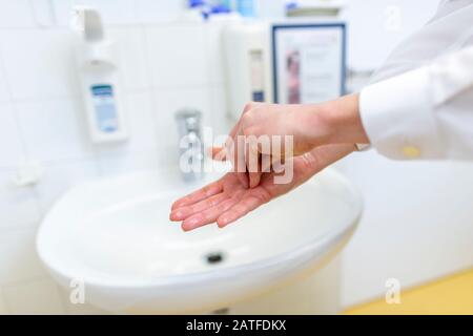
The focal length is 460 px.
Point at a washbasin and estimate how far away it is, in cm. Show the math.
Pixel: (191, 260)
Opposite edges: (40, 251), (352, 232)
Apparent size = √((352 − 40)² + (251 − 232)²) = 313 px
Physical size ≈ 61.2 cm
Distance from the camera = focal length × physical size ÷ apparent size = 460 × 61.2 ÷ 313 = 89.9 cm
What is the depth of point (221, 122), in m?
1.034
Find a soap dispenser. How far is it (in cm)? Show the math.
Pixel: (99, 80)
Opposite edges: (86, 7), (110, 141)
Apparent size = √((110 − 86)² + (141 − 7)²) = 136 px
Physical size ≈ 26.5 cm
Distance from the camera = focal length × physical size ÷ apparent size = 460 × 26.5 ÷ 136 = 89.6 cm
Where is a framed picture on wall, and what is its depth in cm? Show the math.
Pixel: (308, 62)
Opposite edges: (296, 103), (320, 23)
Apparent size = √((320 − 296)² + (103 − 23)²) = 84 px
Physical size ≈ 17.4 cm
Distance from the camera = focal length × physical size ÷ apparent size = 460 × 17.4 ÷ 84 = 95.3 cm
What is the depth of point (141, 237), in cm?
95.0
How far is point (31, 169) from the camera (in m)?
0.926
